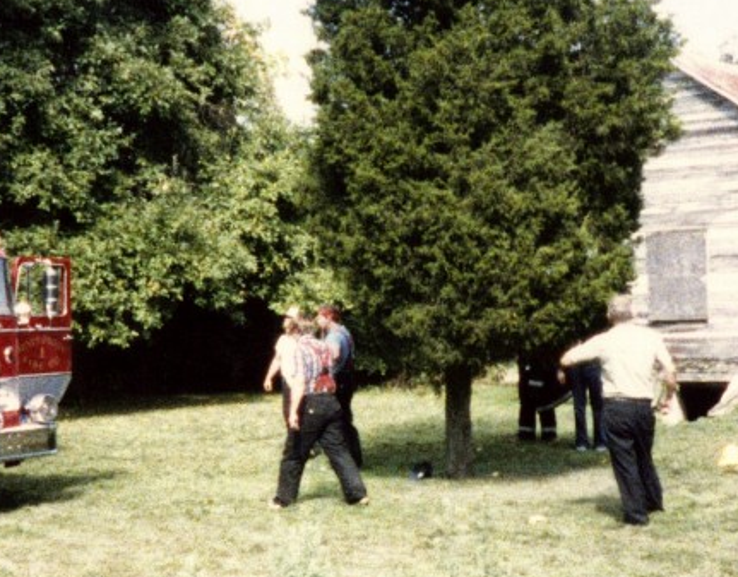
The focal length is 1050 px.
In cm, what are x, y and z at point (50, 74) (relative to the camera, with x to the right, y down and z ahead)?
(-648, -436, 2116)

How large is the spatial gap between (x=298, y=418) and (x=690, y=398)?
15314 mm

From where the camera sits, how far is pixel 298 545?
506cm

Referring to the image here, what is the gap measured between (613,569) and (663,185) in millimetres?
16162

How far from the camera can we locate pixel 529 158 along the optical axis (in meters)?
10.6

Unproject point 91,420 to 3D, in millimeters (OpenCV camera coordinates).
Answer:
(-5522, 2625, 20581)

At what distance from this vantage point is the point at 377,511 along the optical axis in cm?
979

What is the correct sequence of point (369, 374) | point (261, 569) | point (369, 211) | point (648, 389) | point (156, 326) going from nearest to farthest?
point (261, 569), point (648, 389), point (369, 211), point (156, 326), point (369, 374)

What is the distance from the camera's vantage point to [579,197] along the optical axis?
440 inches

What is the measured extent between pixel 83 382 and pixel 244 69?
860cm

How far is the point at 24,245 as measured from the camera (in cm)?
2063

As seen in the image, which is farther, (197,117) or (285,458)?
(197,117)

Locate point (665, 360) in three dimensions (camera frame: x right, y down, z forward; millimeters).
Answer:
(2500, 611, 9052)

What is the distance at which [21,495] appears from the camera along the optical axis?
11.3m

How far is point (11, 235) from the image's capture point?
20738mm

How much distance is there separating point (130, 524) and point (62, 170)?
41.4 feet

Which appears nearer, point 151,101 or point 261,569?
point 261,569

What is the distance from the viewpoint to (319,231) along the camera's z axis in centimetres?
1158

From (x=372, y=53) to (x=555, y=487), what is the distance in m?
4.97

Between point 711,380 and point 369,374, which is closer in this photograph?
point 711,380

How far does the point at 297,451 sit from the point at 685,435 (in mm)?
7495

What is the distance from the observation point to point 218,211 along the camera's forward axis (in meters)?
23.8

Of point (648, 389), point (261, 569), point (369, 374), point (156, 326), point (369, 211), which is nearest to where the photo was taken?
point (261, 569)
